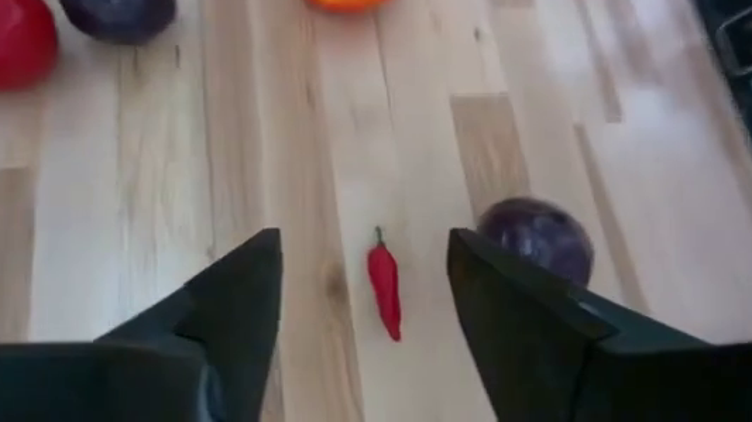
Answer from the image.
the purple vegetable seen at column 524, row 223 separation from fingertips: 6.6 inches
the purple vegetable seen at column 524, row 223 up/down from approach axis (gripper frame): Down by 2.1 inches
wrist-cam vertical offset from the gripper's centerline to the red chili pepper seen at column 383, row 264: Down by 3.4 inches
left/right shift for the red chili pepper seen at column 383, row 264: Right by 0.9 inches
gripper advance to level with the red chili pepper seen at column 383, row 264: 5.4 inches
